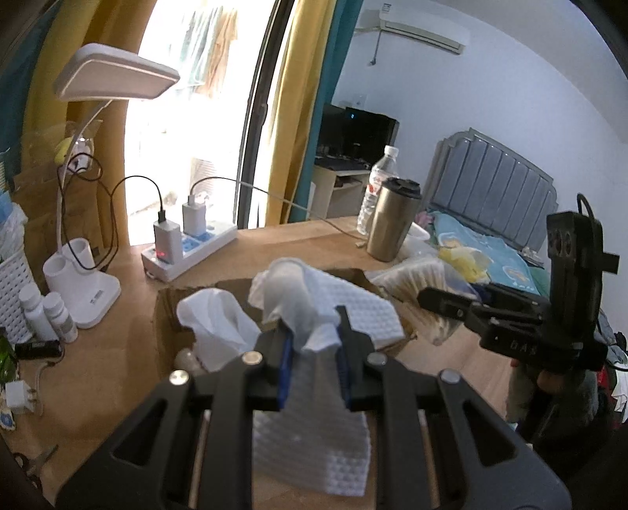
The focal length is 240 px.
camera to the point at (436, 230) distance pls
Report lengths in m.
Estimated at 1.51 meters.
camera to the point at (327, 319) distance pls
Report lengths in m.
Estimated at 0.10 meters.
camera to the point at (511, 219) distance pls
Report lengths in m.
Estimated at 1.74 meters.
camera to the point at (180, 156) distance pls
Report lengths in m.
Estimated at 1.41 meters.
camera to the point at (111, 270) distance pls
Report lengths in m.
Estimated at 0.29 meters.
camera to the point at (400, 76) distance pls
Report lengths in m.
Estimated at 1.60 meters.
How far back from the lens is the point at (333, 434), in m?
Somewhere near 0.09 meters.
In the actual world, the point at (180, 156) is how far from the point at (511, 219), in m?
They're about 2.91 meters apart.
